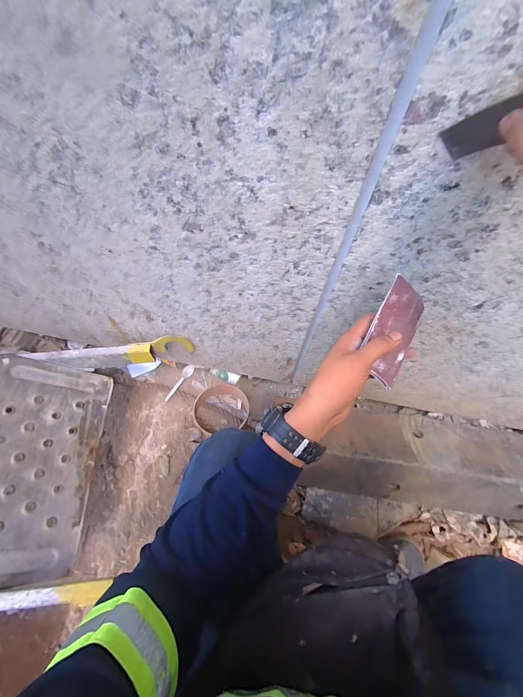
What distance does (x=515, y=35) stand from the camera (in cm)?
19.0

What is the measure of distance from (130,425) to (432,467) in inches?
31.83

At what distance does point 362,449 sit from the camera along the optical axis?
65.6cm

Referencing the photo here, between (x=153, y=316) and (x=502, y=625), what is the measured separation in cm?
68.6

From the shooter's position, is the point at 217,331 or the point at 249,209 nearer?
the point at 249,209

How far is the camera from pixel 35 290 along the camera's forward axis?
0.612 metres

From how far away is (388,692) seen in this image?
10.31 inches

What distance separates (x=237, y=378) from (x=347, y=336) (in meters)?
0.588

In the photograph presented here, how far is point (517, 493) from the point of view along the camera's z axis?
2.158ft

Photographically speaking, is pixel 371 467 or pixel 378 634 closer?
pixel 378 634

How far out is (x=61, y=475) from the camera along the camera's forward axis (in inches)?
23.17

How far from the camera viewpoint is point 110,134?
30.0 centimetres

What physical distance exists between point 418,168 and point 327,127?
9.8 cm

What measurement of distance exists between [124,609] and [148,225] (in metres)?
0.432

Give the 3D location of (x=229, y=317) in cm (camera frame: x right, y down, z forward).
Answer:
(-6.4, -6.2, 56.3)

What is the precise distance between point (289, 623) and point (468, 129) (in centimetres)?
49.1

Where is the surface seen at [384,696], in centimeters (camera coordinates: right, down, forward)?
(11.5, 32.7, 26.2)

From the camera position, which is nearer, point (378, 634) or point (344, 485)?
point (378, 634)

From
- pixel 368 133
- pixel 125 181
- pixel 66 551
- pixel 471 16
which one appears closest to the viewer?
pixel 471 16

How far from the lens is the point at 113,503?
2.333 ft

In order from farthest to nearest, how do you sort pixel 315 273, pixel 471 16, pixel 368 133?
pixel 315 273 → pixel 368 133 → pixel 471 16

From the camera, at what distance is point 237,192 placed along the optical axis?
1.071 ft

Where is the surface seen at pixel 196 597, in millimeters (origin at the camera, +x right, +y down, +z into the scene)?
(-67, 254, 283)
